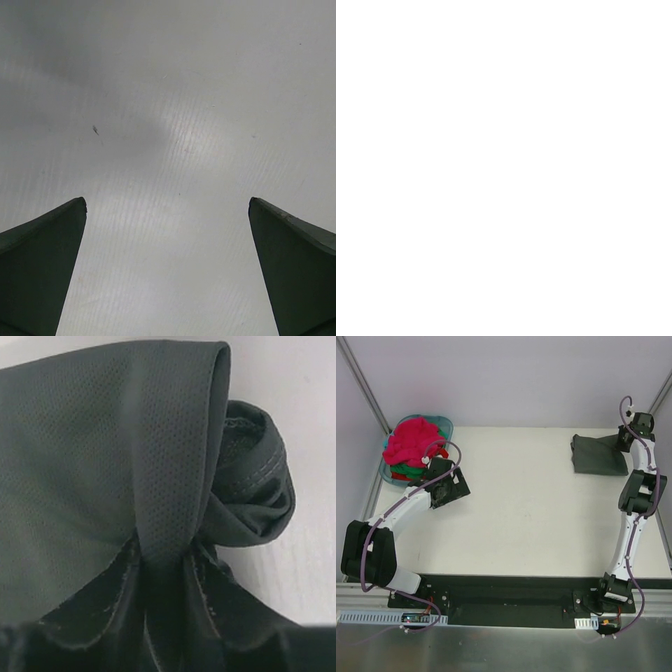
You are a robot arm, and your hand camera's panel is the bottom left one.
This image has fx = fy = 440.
Question: Camera-wise, point (x=292, y=350) or point (x=186, y=374), which is closer? Answer in a sentence.
Answer: Point (x=186, y=374) is closer to the camera.

Question: Based on this photo, what's the distance between point (x=186, y=374) and point (x=314, y=443)? (in centimetres) Tell me briefly.
Answer: Roughly 11.1 centimeters in a straight line.

Question: Judging from the image, how far is point (x=39, y=422) from point (x=268, y=492)? (in centimetres) Tell me briefly.
Answer: Around 9.8 centimeters.

Question: Tell me the distance from the camera to point (x=268, y=492). (in centimetres) Answer in a sentence.
Answer: That's 16.9 centimeters.

Question: What's the camera depth reading for point (x=39, y=422)? (in centimetres) Answer in a sentence.
Answer: It's about 18.2 centimeters away.

